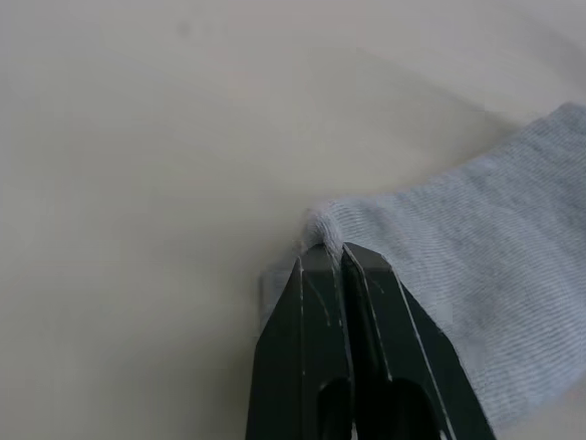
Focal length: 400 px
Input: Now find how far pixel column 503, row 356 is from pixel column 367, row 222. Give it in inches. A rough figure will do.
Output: 2 inches.
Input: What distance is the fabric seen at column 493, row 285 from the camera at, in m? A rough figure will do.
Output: 0.11 meters.
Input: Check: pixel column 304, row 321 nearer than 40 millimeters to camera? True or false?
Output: False.
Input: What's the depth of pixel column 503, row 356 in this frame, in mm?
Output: 96 millimeters.
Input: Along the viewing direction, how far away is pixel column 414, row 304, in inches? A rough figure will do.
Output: 3 inches.
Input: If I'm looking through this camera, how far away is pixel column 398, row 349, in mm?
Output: 60 millimeters.
